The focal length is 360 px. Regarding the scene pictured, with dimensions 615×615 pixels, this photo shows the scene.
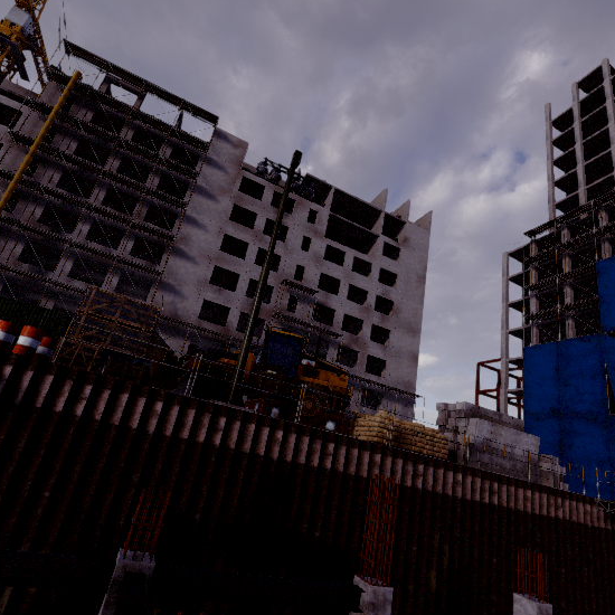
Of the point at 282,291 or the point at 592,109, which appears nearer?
the point at 282,291

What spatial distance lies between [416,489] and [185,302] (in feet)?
93.0

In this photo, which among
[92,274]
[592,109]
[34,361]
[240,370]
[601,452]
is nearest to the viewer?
[34,361]

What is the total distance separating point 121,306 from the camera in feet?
38.1

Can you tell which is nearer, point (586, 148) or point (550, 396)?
point (550, 396)

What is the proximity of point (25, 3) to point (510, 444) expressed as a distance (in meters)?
73.5

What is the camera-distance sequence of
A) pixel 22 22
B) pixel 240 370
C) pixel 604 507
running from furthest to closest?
pixel 22 22 → pixel 604 507 → pixel 240 370

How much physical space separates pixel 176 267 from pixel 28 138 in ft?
55.0

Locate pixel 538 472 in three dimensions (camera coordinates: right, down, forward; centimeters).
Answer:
(1102, 794, 1725)

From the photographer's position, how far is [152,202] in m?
36.9

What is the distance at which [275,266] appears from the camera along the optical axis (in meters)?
44.9

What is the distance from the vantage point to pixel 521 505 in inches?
604

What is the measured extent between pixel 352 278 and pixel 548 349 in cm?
2285

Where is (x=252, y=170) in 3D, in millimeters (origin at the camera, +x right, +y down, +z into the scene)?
(-7458, -18048, 48248)

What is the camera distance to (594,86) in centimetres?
5815

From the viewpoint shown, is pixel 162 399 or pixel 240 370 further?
pixel 240 370

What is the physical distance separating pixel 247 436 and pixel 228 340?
25.4 m

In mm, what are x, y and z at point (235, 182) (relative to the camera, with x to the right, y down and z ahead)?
(-8404, -14260, 41729)

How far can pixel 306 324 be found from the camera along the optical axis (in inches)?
1551

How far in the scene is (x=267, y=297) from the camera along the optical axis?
43.2 m

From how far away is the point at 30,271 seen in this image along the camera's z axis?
3041cm

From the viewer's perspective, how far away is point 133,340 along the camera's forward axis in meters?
11.6

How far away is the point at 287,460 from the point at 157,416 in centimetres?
445
